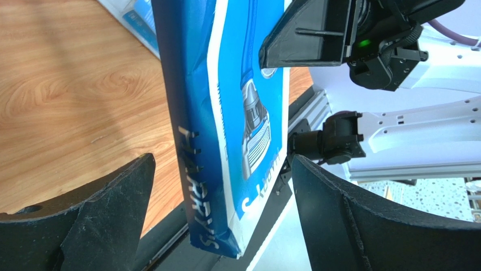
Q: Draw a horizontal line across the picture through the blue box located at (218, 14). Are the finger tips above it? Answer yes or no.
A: No.
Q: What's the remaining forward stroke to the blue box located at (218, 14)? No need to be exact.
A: Estimated 0.02 m.
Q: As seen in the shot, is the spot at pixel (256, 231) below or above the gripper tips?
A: In the shot, the spot at pixel (256, 231) is below the gripper tips.
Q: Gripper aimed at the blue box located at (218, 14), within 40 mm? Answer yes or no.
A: No
